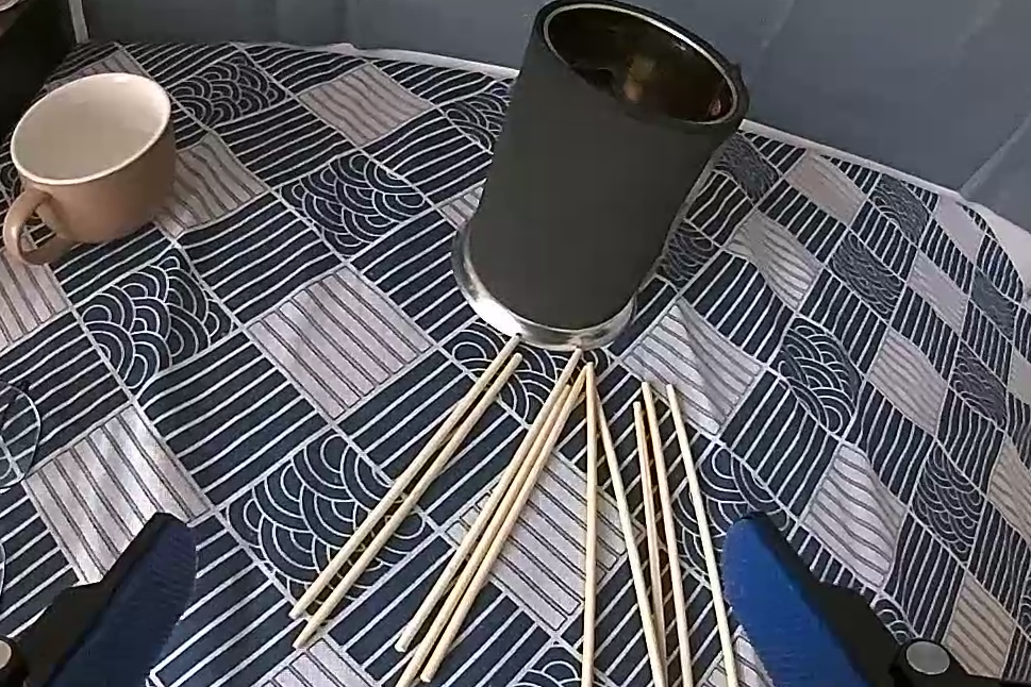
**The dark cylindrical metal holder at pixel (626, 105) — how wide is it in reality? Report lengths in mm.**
95 millimetres

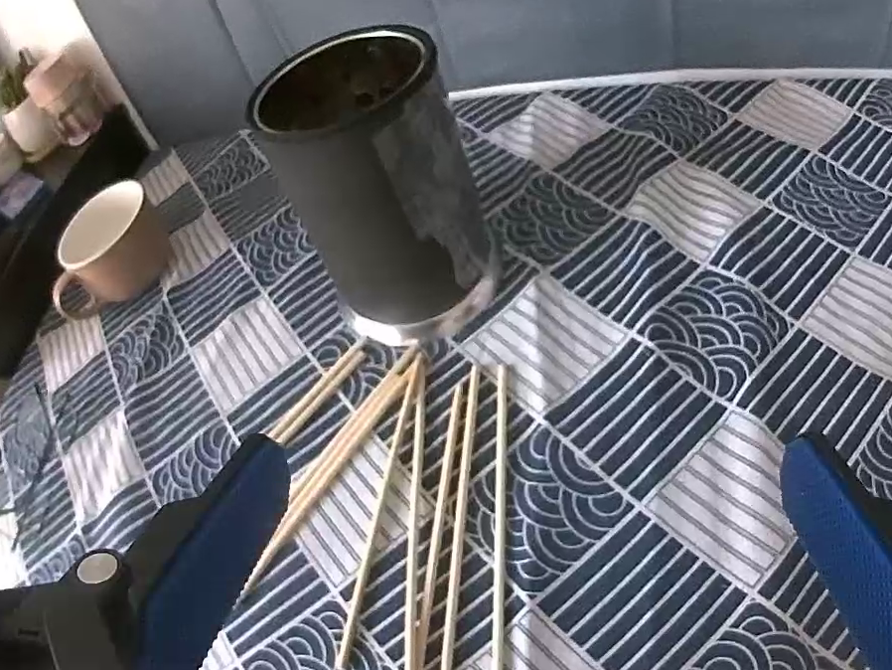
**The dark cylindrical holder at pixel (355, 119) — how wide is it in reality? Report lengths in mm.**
97 millimetres

